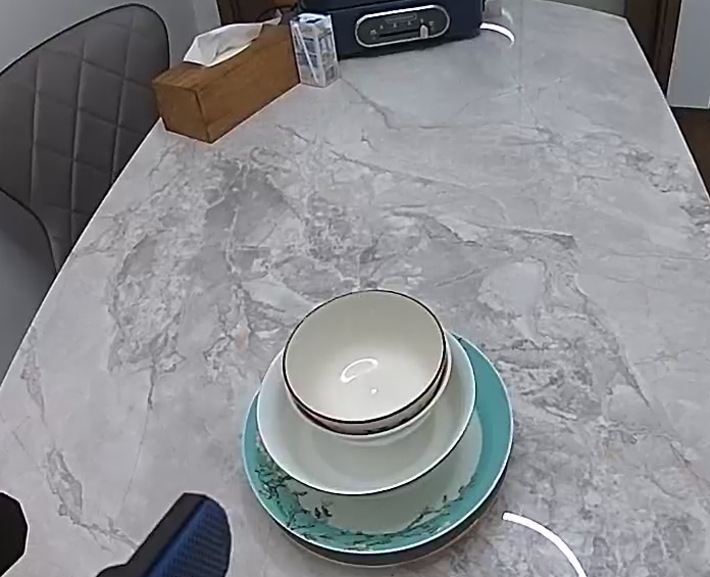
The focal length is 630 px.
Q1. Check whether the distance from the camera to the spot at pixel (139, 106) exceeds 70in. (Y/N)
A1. N

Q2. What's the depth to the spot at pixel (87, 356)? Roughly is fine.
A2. approximately 63cm

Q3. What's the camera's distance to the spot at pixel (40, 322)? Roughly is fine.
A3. approximately 69cm

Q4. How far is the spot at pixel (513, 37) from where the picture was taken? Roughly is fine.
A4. approximately 102cm

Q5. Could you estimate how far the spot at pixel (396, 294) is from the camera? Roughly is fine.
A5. approximately 47cm

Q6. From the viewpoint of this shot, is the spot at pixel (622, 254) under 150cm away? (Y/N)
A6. Y

